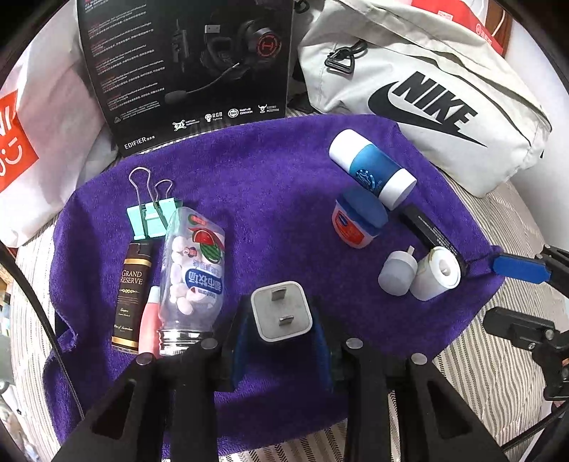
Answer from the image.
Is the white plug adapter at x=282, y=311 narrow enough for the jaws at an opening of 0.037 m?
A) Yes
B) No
A) Yes
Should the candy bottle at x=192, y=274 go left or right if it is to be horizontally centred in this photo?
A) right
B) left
A) right
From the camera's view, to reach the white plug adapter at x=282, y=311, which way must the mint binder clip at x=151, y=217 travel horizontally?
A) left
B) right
B) right
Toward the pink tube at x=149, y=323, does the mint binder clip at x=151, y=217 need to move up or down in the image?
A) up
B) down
B) down
